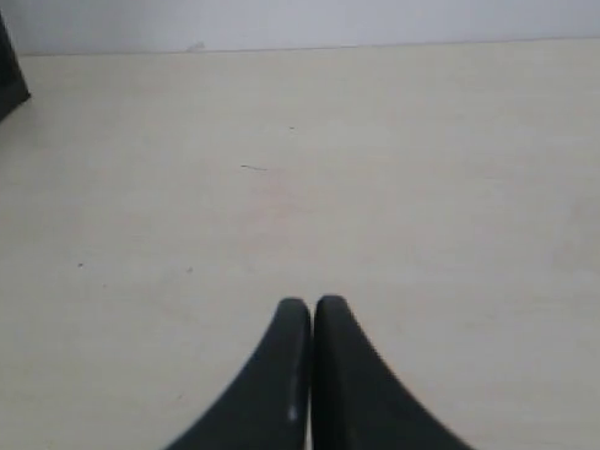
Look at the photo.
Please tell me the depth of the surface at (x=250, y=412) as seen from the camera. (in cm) I'd say 7.8 cm.
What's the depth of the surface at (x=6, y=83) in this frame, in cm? Close to 62.1 cm.
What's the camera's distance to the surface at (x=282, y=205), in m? Roughly 0.447 m.
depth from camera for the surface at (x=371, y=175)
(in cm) About 46.6 cm from the camera.
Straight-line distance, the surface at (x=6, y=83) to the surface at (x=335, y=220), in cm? They're about 40.2 cm apart.
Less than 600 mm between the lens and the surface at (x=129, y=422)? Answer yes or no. yes
